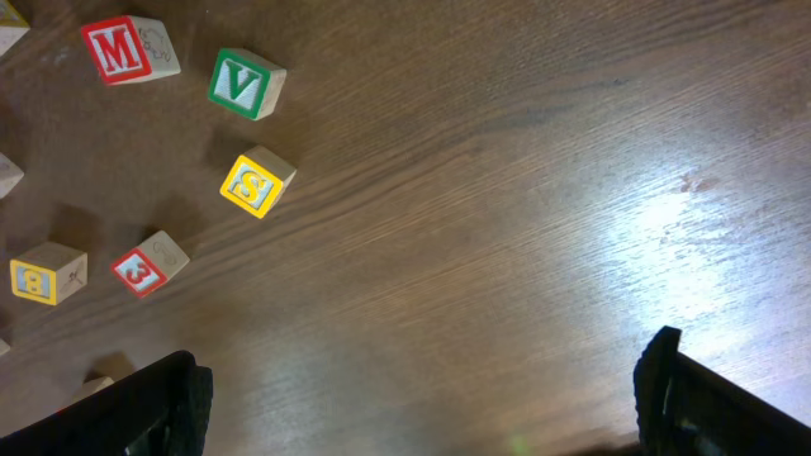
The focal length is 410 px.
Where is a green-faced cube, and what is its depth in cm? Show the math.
Location: (249, 77)
Edge pixels: (233, 109), (258, 56)
Size in the image = sqrt((258 - 233)^2 + (109 - 56)^2) = 59 px
Real size ≈ 3.3 cm
Distance from the camera = focal length * real size / size in the image = 410 * 3.3 / 59 = 22.9 cm
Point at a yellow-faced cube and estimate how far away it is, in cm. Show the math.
Location: (260, 176)
Edge pixels: (241, 206), (273, 154)
Size in the image = sqrt((273 - 241)^2 + (206 - 154)^2) = 61 px
Real size ≈ 3.9 cm
Distance from the camera = focal length * real size / size in the image = 410 * 3.9 / 61 = 26.2 cm
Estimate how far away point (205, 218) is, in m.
0.294
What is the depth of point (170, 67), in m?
0.244
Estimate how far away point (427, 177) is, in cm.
27.6
